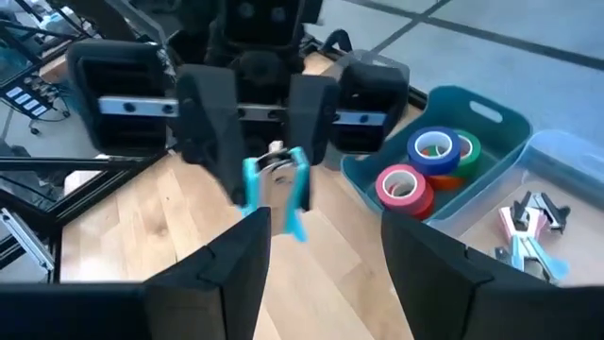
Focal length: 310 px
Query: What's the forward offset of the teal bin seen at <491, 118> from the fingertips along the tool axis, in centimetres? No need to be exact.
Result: 30
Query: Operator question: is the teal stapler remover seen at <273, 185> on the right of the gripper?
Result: no
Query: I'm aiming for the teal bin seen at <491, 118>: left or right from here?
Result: right
